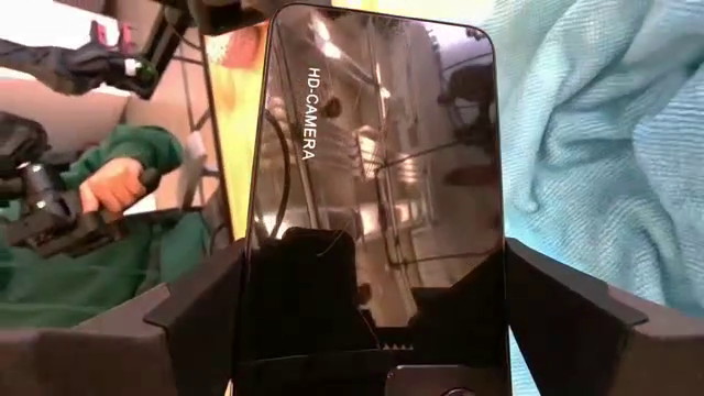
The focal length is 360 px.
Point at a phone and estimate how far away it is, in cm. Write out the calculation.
Position in the image: (375, 215)
Edges: (250, 199), (501, 199)
Size in the image = 501 - 250 = 251 px
Real size: about 6.8 cm
Distance from the camera = focal length * real size / size in the image = 360 * 6.8 / 251 = 9.8 cm
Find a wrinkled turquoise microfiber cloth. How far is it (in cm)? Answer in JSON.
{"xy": [600, 58], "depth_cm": 15.4}
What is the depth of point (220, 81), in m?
0.470
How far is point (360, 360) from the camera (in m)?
0.089
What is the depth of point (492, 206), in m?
0.099
